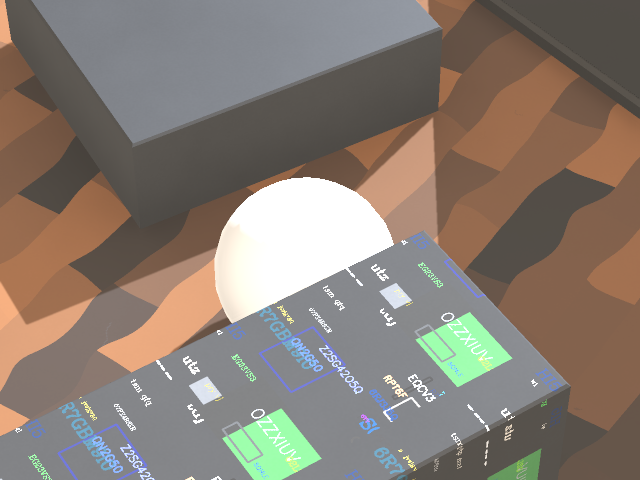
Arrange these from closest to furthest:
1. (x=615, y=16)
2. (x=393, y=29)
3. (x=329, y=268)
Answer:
(x=329, y=268)
(x=393, y=29)
(x=615, y=16)

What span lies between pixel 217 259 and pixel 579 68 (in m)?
0.18

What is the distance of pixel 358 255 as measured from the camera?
1.913 ft

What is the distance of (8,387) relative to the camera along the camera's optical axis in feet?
2.01

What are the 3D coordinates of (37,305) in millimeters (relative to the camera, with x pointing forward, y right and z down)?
(634, -92, 21)

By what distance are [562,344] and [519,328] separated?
15 mm

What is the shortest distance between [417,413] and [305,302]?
0.05 m

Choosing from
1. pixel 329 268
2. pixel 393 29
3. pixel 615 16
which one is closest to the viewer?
pixel 329 268

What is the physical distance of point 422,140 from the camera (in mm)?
686

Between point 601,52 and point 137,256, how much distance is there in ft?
0.61

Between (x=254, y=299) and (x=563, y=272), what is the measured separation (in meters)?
0.12

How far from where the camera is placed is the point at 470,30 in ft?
2.38

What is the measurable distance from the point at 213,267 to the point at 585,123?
0.15m

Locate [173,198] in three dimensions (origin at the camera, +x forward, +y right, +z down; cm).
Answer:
(65.4, -4.9, -1.4)

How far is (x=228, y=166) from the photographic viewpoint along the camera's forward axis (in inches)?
25.89

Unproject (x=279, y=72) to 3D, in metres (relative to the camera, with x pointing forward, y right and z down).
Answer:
(0.651, -0.013, -0.056)

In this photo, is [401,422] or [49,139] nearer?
[401,422]

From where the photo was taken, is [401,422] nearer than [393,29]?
Yes

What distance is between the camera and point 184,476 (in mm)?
470

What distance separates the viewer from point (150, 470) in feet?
1.55

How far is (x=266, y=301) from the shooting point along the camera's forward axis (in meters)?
0.58

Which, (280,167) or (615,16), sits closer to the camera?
(280,167)

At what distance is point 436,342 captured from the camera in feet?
1.63
